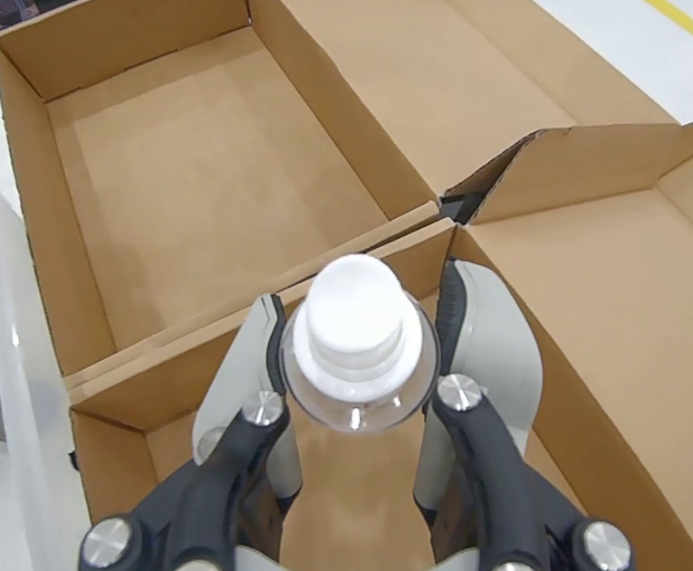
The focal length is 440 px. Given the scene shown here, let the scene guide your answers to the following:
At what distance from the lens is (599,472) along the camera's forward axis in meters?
0.20

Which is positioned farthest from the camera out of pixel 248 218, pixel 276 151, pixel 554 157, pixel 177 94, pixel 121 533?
pixel 177 94

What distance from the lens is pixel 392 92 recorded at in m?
0.29

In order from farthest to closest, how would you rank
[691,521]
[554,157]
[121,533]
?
[554,157]
[691,521]
[121,533]

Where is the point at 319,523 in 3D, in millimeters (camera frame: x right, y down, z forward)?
(-16, 128, 228)

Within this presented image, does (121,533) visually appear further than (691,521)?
No

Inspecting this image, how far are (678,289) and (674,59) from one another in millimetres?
1559

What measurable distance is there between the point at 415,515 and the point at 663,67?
1.66 meters

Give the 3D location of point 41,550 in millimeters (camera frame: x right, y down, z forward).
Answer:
(-107, 93, 150)

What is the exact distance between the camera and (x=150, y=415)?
0.24 meters

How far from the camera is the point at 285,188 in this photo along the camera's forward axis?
13.09 inches

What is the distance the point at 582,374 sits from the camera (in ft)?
0.61

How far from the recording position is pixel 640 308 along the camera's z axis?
22.3 centimetres

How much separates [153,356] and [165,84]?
0.29 metres

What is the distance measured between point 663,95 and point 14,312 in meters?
1.62

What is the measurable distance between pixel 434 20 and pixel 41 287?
0.38 metres

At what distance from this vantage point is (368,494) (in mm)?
233

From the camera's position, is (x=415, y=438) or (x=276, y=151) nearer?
(x=415, y=438)

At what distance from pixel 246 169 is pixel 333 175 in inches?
2.70

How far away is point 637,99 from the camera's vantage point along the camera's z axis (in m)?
0.35

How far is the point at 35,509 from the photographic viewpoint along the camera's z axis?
0.16 metres

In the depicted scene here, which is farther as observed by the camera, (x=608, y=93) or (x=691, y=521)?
(x=608, y=93)

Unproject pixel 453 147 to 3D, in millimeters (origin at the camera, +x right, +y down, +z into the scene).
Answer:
(66, -87, 270)
